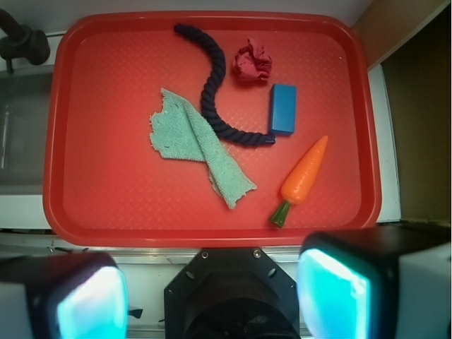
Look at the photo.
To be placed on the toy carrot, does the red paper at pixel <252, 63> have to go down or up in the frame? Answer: down
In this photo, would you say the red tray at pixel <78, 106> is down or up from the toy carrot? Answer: up
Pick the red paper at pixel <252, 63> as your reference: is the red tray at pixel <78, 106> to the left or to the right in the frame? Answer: left
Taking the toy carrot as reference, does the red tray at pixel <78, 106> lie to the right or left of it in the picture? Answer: left
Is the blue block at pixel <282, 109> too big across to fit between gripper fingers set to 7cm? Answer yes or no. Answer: No.
